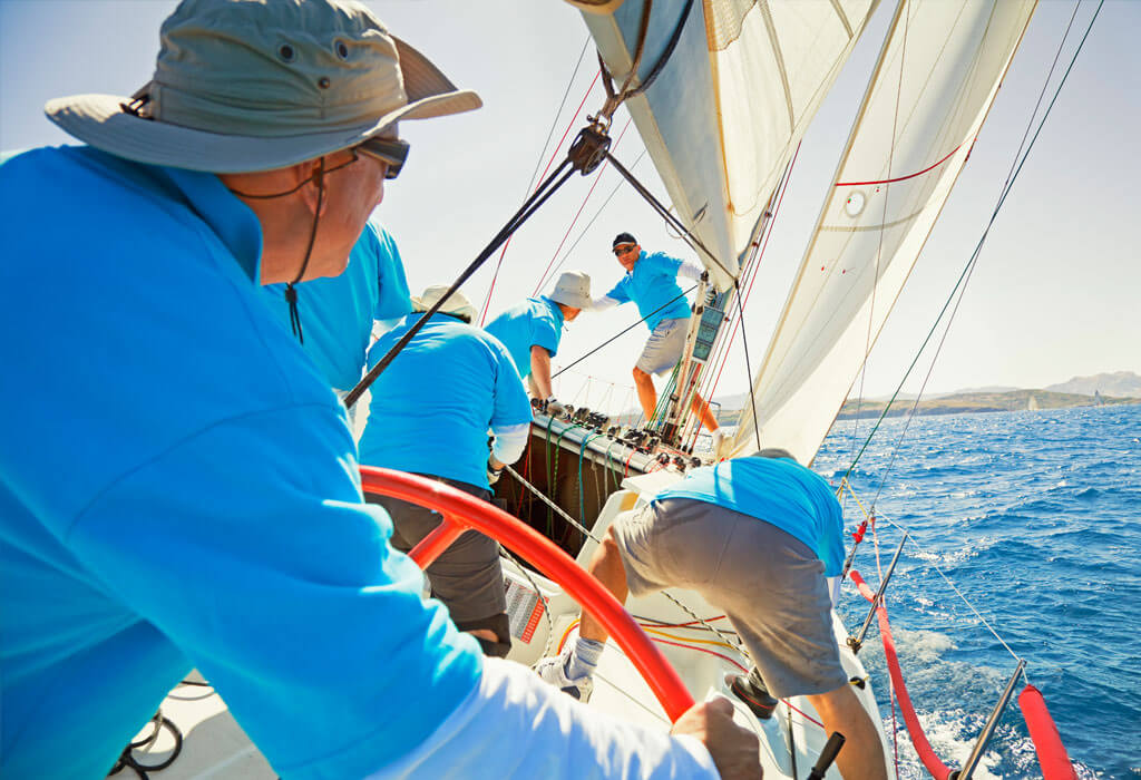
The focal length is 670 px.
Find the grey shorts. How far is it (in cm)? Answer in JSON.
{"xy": [740, 585], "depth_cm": 143.6}
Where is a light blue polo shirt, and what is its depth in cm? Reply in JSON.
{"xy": [772, 499], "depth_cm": 146.0}
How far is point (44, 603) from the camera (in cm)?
55.1
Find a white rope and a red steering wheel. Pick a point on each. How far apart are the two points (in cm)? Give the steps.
White rope: pixel (600, 540), depth ≈ 207.0 cm
Red steering wheel: pixel (540, 557), depth ≈ 95.3 cm
Offset in the image plane ≈ 26.4 cm
Depth offset = 207.0 − 95.3 = 111.7 cm
Total distance = √(offset in the image plane² + depth offset²) = √(26.4² + 111.7²) = 114.8 cm
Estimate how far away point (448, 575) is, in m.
1.509
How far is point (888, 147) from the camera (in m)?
2.642
